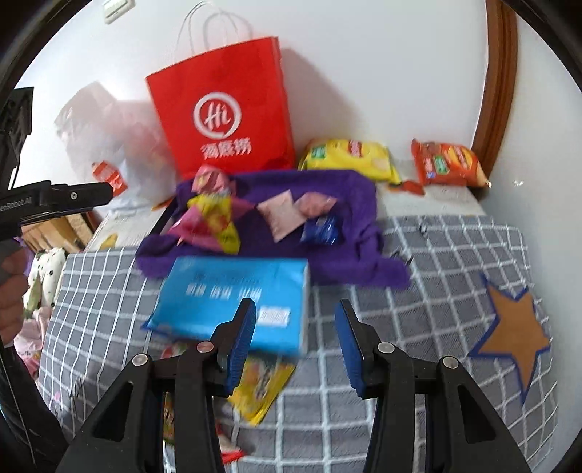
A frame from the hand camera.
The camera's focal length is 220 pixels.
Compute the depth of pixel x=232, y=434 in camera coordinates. It's about 152 millimeters away.
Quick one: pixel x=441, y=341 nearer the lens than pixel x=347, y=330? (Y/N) N
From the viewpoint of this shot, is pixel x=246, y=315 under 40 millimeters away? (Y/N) N
